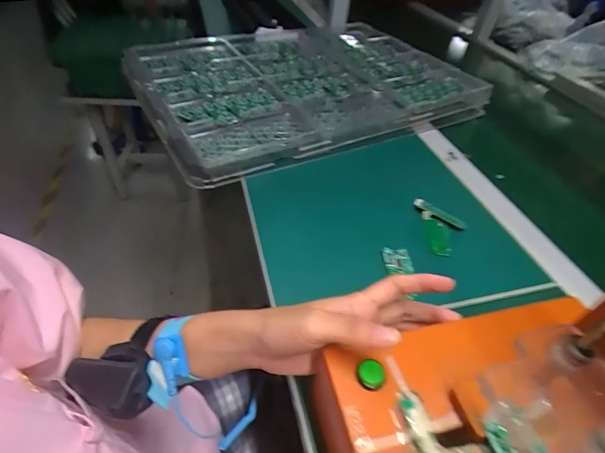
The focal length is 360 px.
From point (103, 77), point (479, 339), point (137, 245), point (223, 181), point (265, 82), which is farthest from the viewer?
point (137, 245)

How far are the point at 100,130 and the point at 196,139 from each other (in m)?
1.104

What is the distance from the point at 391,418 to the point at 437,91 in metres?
0.598

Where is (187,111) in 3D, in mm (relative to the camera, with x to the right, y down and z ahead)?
(-173, -173, 539)

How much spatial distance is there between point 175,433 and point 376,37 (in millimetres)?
836

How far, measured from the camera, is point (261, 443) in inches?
28.84

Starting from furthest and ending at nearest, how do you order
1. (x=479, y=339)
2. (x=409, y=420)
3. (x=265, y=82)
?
(x=265, y=82) → (x=479, y=339) → (x=409, y=420)

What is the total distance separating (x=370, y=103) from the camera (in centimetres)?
61.8

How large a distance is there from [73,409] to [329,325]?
0.177 meters

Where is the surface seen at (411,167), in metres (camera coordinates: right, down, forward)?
(0.163, -0.089, 0.536)

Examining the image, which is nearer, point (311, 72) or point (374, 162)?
point (374, 162)

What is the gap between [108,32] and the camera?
1179 mm

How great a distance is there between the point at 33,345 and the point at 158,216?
174.1 centimetres

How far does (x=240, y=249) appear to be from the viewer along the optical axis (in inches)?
68.61

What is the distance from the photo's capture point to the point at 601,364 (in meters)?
0.187

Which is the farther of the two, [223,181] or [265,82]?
[265,82]

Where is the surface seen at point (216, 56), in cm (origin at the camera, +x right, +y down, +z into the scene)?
(-16.9, -33.4, 70.4)

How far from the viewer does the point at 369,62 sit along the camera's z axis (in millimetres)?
668

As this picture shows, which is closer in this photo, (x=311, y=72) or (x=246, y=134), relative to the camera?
(x=246, y=134)

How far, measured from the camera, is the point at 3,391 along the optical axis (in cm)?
19.9

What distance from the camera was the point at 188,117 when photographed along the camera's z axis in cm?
53.2

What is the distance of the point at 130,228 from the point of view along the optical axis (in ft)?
6.413

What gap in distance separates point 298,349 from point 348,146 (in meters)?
0.366
